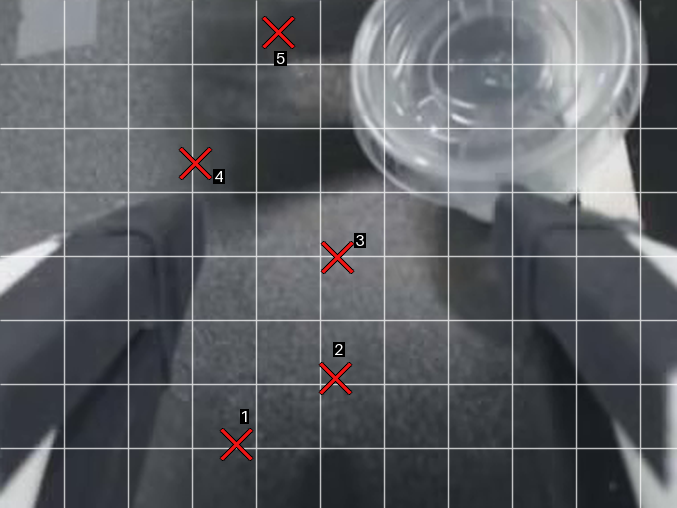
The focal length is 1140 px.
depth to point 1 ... 191 millimetres
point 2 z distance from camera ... 192 millimetres
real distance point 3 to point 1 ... 37 millimetres
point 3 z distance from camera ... 202 millimetres
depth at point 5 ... 226 millimetres
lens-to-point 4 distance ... 217 millimetres
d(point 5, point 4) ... 32 millimetres
